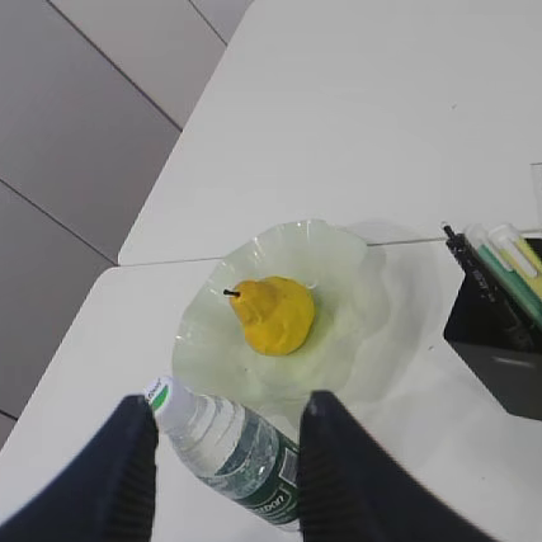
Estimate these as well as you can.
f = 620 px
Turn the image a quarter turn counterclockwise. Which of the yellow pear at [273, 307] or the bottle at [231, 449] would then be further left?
the yellow pear
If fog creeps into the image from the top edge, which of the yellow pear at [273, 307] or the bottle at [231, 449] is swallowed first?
the yellow pear
